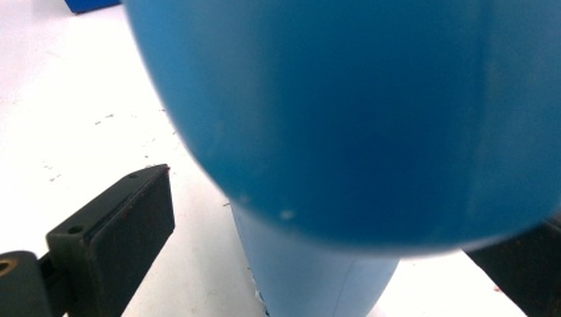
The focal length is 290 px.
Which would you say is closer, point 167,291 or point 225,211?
point 167,291

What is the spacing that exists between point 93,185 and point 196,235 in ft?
0.28

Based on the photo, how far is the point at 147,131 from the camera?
0.22m

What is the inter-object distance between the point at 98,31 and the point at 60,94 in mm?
98

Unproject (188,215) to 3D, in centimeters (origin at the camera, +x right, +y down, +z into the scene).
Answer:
(-5.7, 3.6, 17.9)

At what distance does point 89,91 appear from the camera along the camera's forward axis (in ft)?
0.81

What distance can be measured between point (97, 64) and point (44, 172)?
122mm

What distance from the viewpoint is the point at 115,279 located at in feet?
0.21

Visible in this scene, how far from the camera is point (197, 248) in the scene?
0.17 meters

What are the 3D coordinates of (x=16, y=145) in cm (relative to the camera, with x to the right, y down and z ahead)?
(-19.9, -0.9, 21.6)

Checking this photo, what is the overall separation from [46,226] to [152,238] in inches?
5.73

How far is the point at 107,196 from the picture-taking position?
0.238 feet

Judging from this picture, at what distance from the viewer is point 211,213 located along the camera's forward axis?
0.587 feet

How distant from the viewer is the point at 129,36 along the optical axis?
295 millimetres

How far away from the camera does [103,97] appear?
0.24 meters

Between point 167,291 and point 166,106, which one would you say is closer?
point 167,291

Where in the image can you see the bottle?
[369, 119]

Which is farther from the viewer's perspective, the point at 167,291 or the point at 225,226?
the point at 225,226
